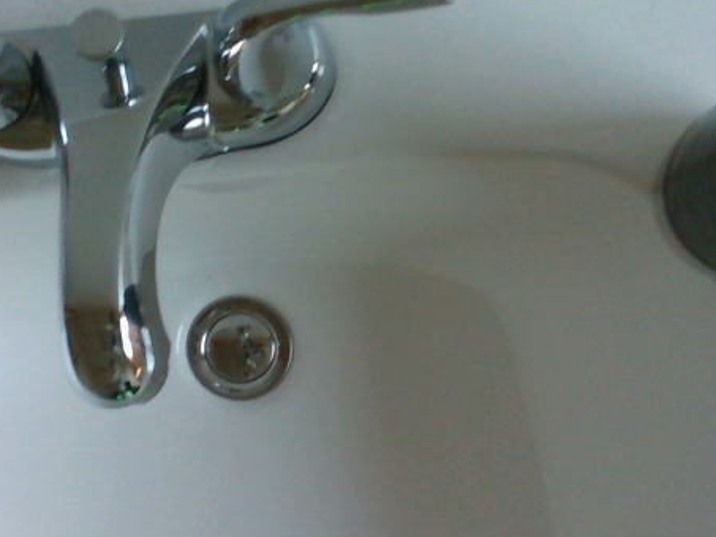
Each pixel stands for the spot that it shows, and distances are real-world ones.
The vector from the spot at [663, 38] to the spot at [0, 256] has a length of 10 inches.
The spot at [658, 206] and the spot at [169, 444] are 8 inches apart.
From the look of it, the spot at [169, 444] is 13 inches from the camera.
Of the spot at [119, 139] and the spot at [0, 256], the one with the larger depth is the spot at [0, 256].
